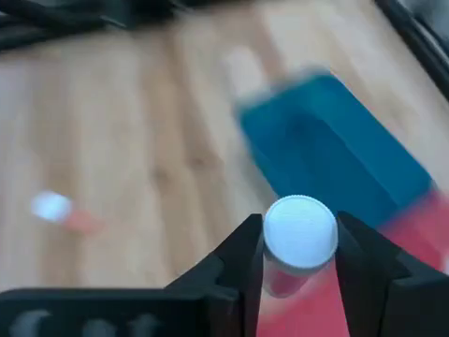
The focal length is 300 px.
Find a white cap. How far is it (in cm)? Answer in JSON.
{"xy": [299, 221], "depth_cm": 10.3}
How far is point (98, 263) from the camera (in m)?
0.323
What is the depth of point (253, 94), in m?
0.433
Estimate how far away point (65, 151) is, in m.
0.384
